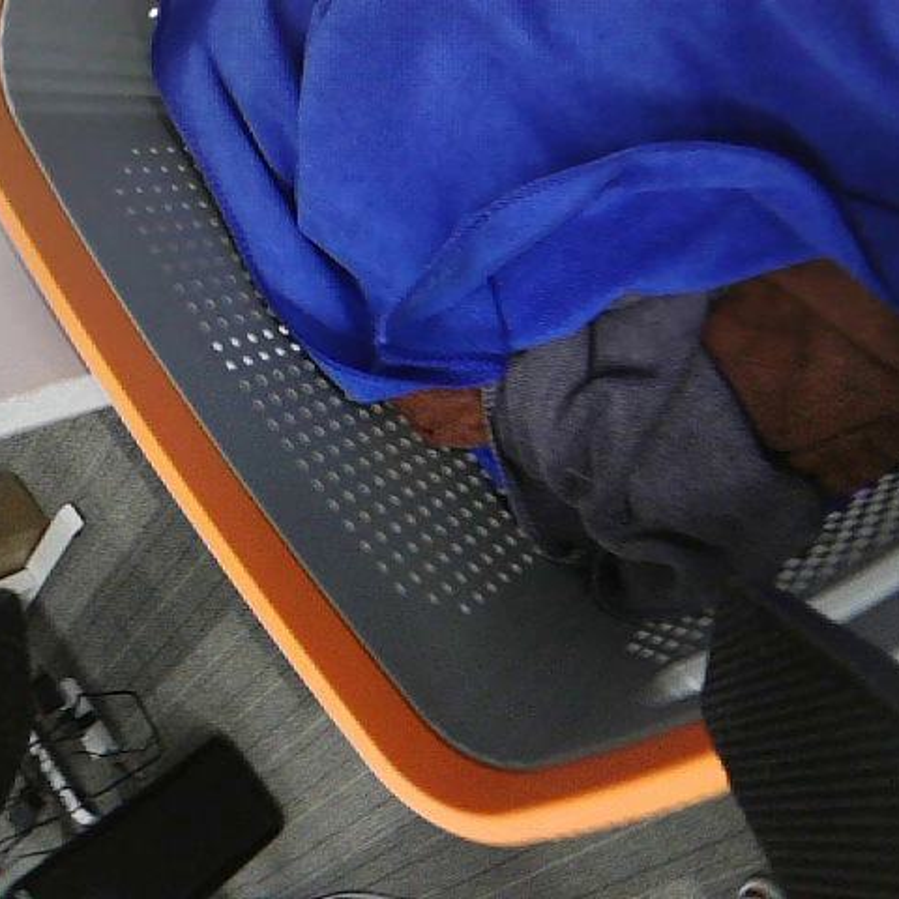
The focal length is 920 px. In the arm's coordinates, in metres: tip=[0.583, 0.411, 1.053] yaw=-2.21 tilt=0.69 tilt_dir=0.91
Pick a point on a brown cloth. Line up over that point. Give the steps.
Brown cloth: at (840, 368)
Going straight down, the gripper lands at: (862, 298)
Offset right in the picture ≈ -0.001 m
Offset up in the picture ≈ -0.024 m
Picture right, in the arm's axes = (cos(yaw), sin(yaw)) = (cos(-2.21), sin(-2.21)) = (-0.597, -0.803)
Picture up, in the arm's axes = (-sin(yaw), cos(yaw)) = (0.803, -0.597)
Move = offset right * picture right + offset up * picture up = -0.001 * (-0.597, -0.803) + (-0.024) * (0.803, -0.597) = (-0.019, 0.015) m
Target = tip + move = (0.583, 0.411) + (-0.019, 0.015) = (0.564, 0.426) m
Length of the move = sqrt((-0.019)^2 + 0.015^2) = 0.024 m
Lined up to begin with (within 0.02 m)? 0.024 >= 0.02, so no
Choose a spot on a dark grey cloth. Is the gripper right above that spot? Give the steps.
Dark grey cloth: at (633, 452)
Going straight down, the gripper lands at: (862, 298)
Offset right in the picture ≈ -0.060 m
Offset up in the picture ≈ -0.065 m
Picture right, in the arm's axes = (cos(yaw), sin(yaw)) = (cos(-2.21), sin(-2.21)) = (-0.597, -0.803)
Picture up, in the arm's axes = (-sin(yaw), cos(yaw)) = (0.803, -0.597)
Move = offset right * picture right + offset up * picture up = -0.060 * (-0.597, -0.803) + (-0.065) * (0.803, -0.597) = (-0.016, 0.087) m
Target = tip + move = (0.583, 0.411) + (-0.016, 0.087) = (0.567, 0.498) m
Length of the move = sqrt((-0.016)^2 + 0.087^2) = 0.088 m
Lined up (within 0.02 m)? 0.088 >= 0.02, so no
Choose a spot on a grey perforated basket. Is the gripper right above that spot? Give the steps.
Grey perforated basket: at (334, 506)
Going straight down, the gripper lands at: (862, 298)
Offset right in the picture ≈ -0.151 m
Offset up in the picture ≈ -0.091 m
Picture right, in the arm's axes = (cos(yaw), sin(yaw)) = (cos(-2.21), sin(-2.21)) = (-0.597, -0.803)
Picture up, in the arm's axes = (-sin(yaw), cos(yaw)) = (0.803, -0.597)
Move = offset right * picture right + offset up * picture up = -0.151 * (-0.597, -0.803) + (-0.091) * (0.803, -0.597) = (0.017, 0.176) m
Target = tip + move = (0.583, 0.411) + (0.017, 0.176) = (0.600, 0.587) m
Length of the move = sqrt(0.017^2 + 0.176^2) = 0.177 m
Lined up (within 0.02 m)? 0.177 >= 0.02, so no
